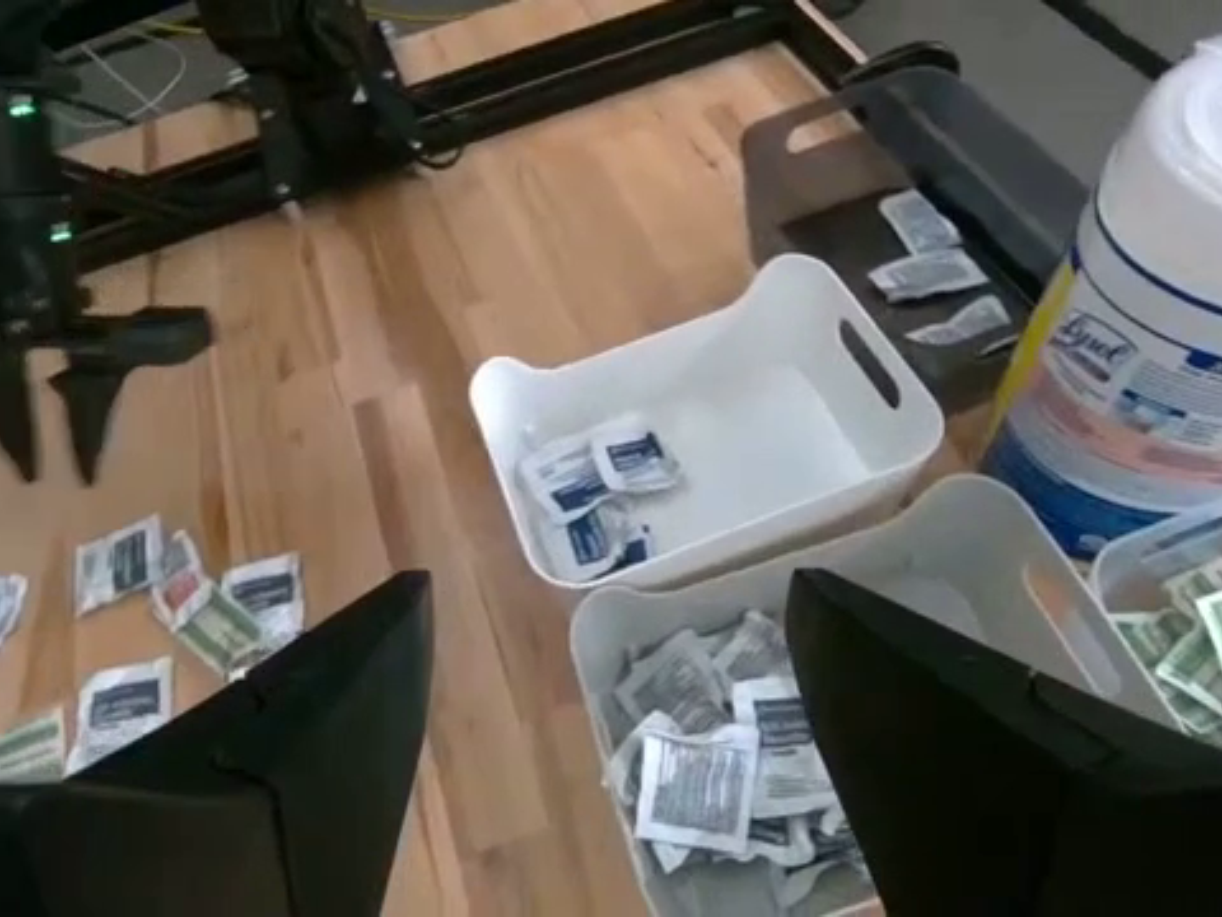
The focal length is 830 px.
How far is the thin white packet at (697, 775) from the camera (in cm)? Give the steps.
Actual span: about 4.2 cm
Edge pixels: (689, 844), (702, 735)
Span in the image = sqrt((702 - 689)^2 + (844 - 735)^2) = 110 px
Distance from the camera = focal length * actual span / span in the image = 830 * 4.2 / 110 = 31.7 cm
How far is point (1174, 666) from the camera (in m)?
0.33
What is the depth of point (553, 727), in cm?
39.4
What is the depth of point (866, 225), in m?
0.53
